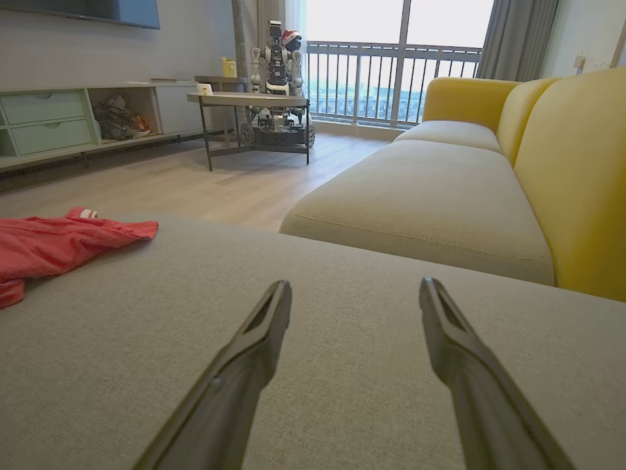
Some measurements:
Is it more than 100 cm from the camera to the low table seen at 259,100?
yes

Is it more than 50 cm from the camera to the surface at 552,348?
no

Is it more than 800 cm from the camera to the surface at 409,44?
no

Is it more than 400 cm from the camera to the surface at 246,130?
no

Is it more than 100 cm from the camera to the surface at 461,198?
no

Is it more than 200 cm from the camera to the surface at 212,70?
yes

